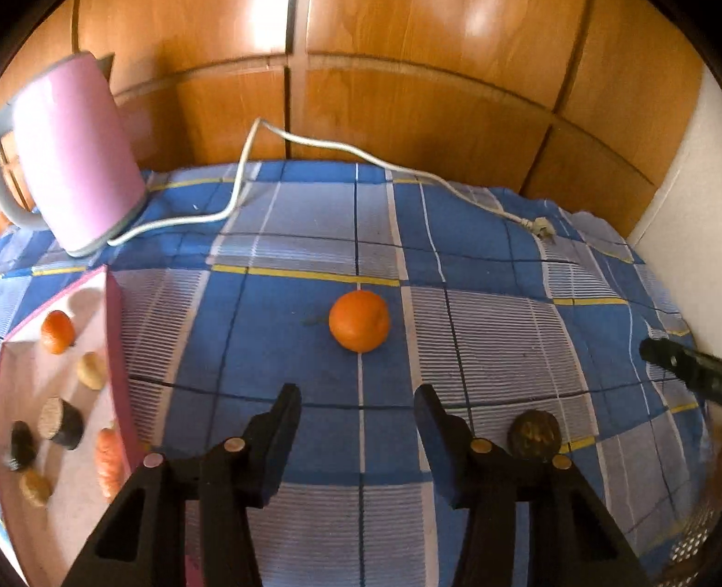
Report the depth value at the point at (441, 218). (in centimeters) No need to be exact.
30 cm
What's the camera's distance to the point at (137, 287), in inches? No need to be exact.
8 in
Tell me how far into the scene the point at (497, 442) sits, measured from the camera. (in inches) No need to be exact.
6 in
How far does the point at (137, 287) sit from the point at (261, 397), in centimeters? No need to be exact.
16 cm
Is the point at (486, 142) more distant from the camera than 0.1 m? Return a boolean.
True
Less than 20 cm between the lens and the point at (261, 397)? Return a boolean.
True
